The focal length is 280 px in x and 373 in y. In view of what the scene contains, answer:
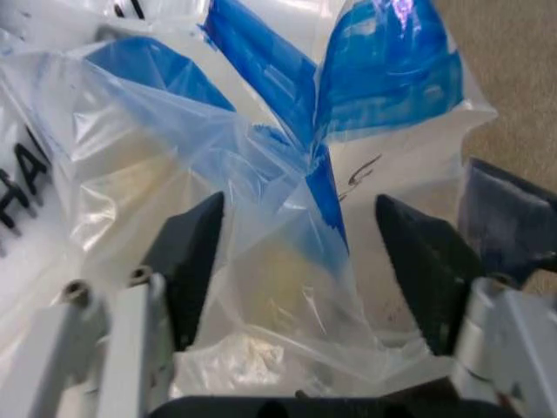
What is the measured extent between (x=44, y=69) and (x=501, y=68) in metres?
0.786

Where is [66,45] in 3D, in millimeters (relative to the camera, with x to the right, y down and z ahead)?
(-154, -91, 204)

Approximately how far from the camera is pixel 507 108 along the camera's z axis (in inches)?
22.53

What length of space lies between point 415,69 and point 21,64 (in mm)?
250

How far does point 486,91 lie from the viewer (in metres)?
0.606

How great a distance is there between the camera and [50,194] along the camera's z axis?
0.694 ft

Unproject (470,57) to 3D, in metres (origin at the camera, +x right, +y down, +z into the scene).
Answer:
(0.449, -0.270, 0.655)

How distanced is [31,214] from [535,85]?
0.805 m

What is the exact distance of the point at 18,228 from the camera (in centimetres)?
20.1

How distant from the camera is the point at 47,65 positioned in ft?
0.649

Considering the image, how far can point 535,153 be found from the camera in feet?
1.700

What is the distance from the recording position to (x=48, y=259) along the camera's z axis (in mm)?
219

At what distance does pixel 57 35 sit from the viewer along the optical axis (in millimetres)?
200

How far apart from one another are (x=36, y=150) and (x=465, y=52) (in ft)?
2.669

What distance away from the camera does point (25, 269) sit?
0.688 feet

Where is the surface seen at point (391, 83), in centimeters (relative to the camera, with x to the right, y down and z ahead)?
(5.5, -4.7, 13.6)
